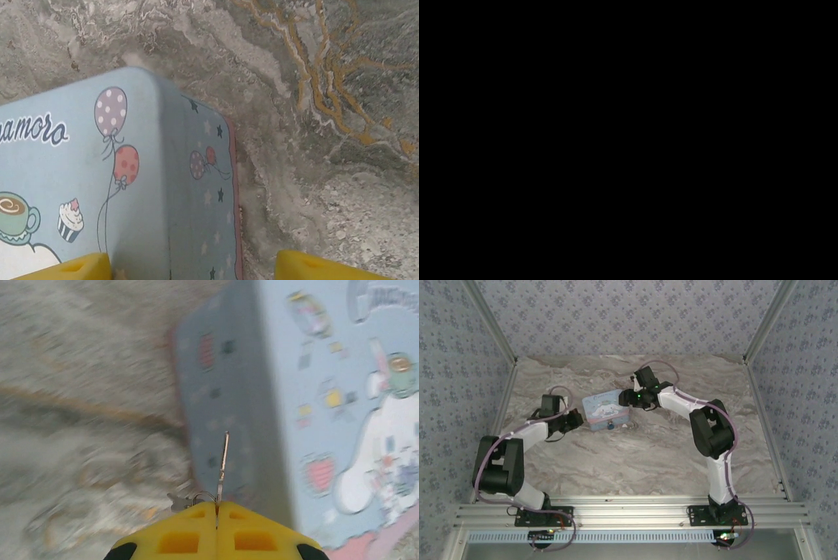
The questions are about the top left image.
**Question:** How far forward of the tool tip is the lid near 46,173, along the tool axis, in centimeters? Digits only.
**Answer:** 2.7

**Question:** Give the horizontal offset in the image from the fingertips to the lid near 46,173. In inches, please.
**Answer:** 2.3 left

